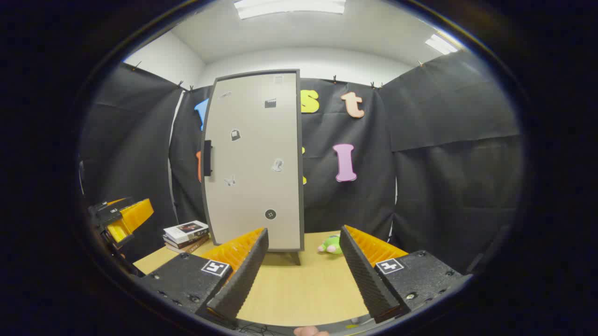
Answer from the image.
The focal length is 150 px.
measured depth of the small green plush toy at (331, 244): 64.7 centimeters.
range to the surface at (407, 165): 91.8 centimeters.
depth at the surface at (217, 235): 51.1 centimeters.
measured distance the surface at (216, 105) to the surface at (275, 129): 29.9 centimeters.
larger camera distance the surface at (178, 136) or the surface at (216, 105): The surface at (178, 136).
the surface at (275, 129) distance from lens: 50.8 centimeters.
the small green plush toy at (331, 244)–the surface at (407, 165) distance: 84.0 centimeters.
